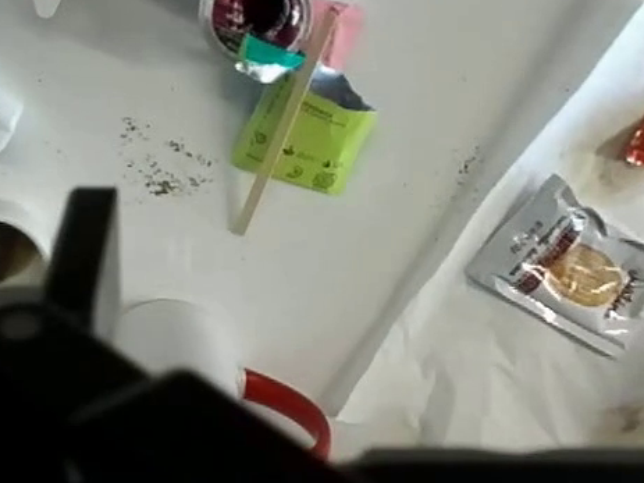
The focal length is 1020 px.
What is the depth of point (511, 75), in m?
0.512
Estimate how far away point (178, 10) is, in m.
0.496
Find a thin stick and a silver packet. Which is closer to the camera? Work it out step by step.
Thin stick: pixel (330, 20), depth: about 47.2 cm
Silver packet: pixel (576, 274), depth: about 53.9 cm
Compare the depths: 47.2 < 53.9
Answer: thin stick
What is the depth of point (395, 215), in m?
0.535
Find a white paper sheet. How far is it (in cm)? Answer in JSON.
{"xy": [477, 379], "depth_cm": 56.3}
